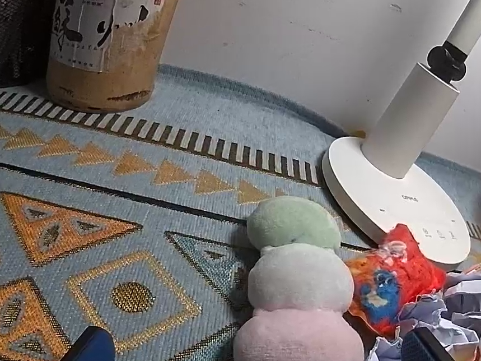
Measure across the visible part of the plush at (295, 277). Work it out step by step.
Real size ≈ 4.9 cm
Endpoints: (249, 276), (352, 279)
Size in pixels = sqrt((352 - 249)^2 + (279 - 276)^2) = 103 px
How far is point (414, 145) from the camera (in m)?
0.273
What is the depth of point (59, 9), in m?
0.177
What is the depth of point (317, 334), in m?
0.132
